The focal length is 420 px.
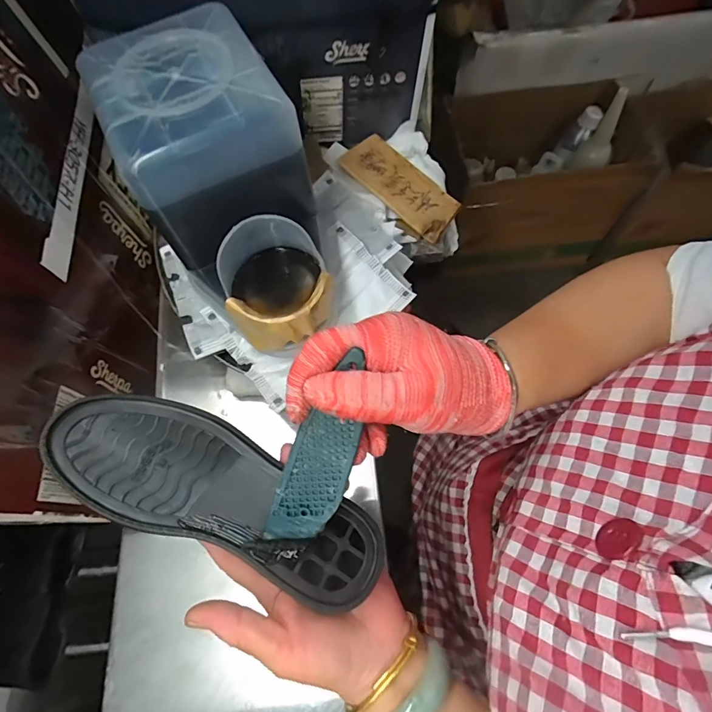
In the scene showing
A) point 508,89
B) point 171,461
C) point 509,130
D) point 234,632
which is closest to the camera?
point 234,632

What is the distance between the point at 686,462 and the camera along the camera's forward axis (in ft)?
0.71

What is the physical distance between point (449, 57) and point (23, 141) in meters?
0.92

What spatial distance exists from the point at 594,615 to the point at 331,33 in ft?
1.63

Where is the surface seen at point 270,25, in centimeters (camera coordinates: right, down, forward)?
(-7.9, -30.5, 38.9)

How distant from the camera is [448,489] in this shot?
0.42 meters

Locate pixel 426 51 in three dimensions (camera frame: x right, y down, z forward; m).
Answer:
(0.073, -0.313, 0.434)

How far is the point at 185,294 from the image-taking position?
426 mm

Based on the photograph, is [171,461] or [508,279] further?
[508,279]

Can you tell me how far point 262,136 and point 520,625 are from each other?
1.147 feet

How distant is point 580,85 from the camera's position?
3.527ft

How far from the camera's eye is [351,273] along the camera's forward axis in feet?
1.39

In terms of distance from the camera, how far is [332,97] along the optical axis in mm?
464

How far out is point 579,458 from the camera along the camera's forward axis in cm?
25.9

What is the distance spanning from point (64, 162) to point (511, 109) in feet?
3.63

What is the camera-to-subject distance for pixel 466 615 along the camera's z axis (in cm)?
37.4

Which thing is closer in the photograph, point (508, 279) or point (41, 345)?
point (41, 345)

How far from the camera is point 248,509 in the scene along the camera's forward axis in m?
0.26

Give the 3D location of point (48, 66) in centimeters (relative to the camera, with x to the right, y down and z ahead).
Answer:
(-25.8, -24.4, 35.5)

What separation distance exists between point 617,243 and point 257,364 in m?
1.28

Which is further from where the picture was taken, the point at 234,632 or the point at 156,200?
the point at 156,200

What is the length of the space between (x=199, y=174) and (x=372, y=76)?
0.831 ft

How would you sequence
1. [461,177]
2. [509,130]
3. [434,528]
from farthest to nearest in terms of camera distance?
[509,130], [461,177], [434,528]
